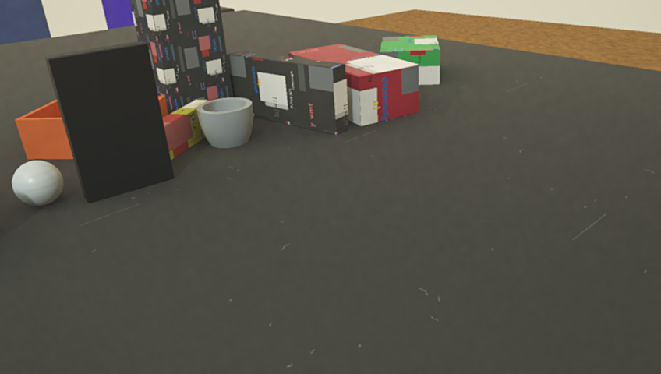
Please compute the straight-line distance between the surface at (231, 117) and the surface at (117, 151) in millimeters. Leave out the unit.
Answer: 111
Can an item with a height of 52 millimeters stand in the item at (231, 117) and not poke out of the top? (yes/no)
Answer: no
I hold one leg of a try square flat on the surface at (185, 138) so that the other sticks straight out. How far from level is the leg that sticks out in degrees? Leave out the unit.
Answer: 0
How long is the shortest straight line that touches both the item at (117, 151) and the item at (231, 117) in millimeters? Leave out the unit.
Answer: 57
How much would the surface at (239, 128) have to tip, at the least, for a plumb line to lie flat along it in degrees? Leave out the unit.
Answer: 11
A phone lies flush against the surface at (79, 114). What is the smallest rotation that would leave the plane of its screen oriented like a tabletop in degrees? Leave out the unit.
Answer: 90
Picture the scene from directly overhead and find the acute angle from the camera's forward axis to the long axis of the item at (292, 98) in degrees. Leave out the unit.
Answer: 48
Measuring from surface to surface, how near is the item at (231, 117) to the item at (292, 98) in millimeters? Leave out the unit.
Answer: 40
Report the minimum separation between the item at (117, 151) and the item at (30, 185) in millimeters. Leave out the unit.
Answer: 13
